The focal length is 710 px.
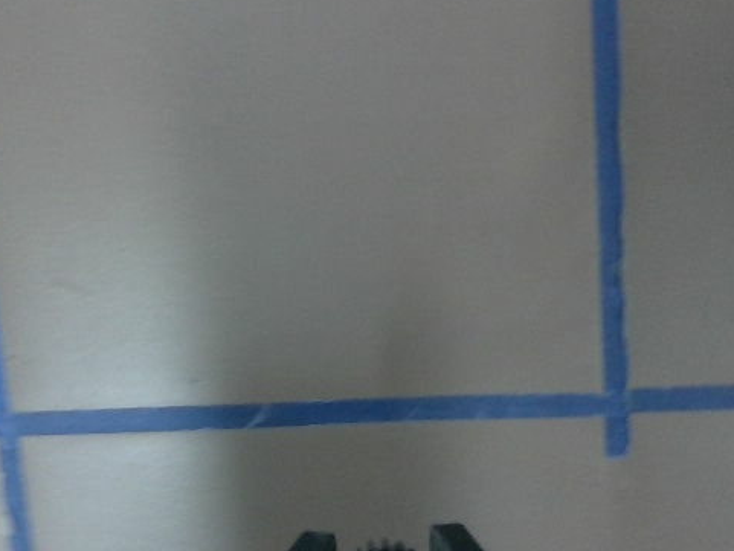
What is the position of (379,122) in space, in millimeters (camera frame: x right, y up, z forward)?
(4, 53, 252)

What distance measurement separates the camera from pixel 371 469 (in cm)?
25.2

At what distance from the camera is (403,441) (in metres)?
0.253

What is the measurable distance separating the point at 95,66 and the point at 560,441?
21.2 cm

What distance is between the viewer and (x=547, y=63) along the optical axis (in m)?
0.255

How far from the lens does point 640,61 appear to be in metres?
0.257

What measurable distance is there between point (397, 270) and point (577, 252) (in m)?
0.064

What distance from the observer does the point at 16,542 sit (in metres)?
0.246

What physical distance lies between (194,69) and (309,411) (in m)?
0.127

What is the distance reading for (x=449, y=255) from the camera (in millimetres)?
253

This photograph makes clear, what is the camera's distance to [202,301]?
0.249 metres

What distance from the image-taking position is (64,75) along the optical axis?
0.246m

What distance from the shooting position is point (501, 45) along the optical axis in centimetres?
25.4

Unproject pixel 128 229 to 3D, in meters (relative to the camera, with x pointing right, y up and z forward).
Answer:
(-0.084, 0.016, 0.248)

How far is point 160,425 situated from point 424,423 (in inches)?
3.73

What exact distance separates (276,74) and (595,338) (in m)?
0.146

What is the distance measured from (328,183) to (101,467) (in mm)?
131

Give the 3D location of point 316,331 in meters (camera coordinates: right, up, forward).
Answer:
(-0.018, -0.020, 0.251)
